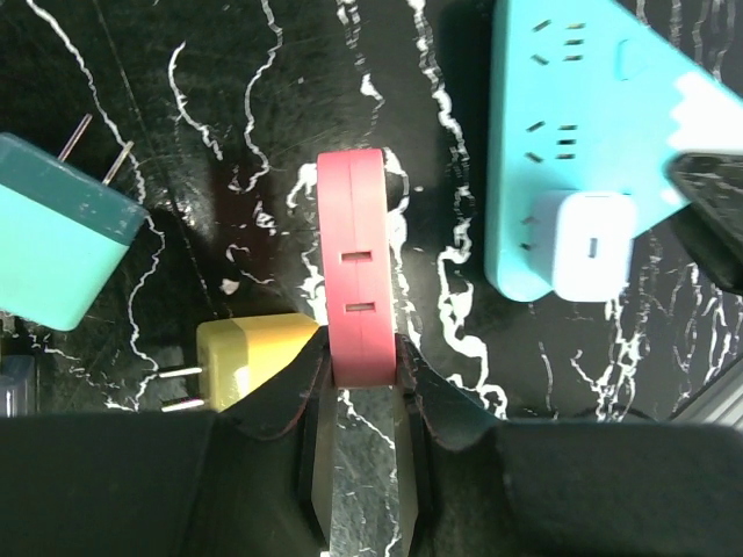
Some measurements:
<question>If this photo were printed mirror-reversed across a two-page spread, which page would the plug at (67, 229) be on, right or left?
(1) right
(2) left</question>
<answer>1</answer>
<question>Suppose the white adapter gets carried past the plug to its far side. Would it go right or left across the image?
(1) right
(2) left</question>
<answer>2</answer>
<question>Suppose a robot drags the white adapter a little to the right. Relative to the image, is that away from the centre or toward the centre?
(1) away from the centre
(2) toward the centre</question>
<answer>1</answer>
